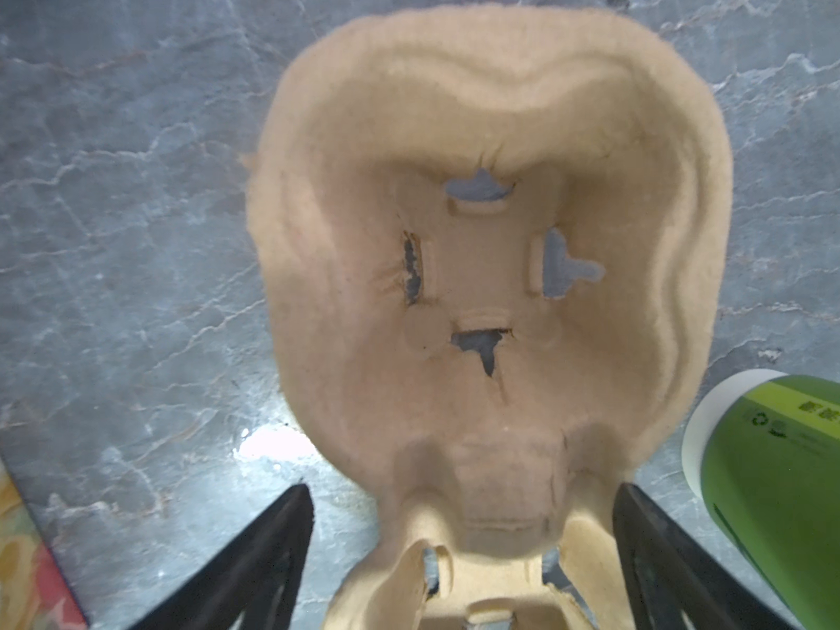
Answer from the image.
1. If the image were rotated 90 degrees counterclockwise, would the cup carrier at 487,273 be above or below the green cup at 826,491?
Below
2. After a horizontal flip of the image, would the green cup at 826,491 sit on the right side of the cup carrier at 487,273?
No
